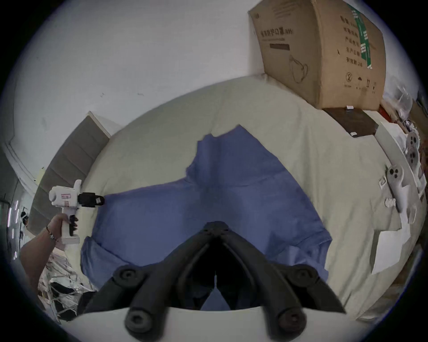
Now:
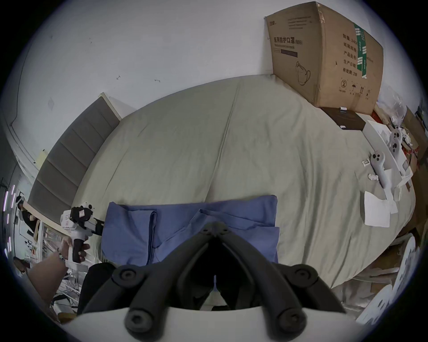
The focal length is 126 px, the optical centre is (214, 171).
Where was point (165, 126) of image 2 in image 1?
[144, 149]
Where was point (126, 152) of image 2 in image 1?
[109, 179]
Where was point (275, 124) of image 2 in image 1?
[267, 140]
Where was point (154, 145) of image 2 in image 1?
[131, 174]
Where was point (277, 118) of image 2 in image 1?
[270, 131]
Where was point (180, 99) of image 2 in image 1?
[163, 113]
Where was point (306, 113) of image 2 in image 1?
[307, 119]
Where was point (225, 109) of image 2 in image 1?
[207, 124]
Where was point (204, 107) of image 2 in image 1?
[184, 122]
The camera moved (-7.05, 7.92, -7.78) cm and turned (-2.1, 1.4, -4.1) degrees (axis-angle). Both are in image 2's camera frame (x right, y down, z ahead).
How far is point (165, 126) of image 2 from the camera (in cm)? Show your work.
In image 1: (144, 149)
Lens distortion: too large to triangulate
Estimated depth ≈ 54.0 cm
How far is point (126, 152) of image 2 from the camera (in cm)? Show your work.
In image 1: (109, 179)
Lens distortion: too large to triangulate
Estimated depth ≈ 52.6 cm
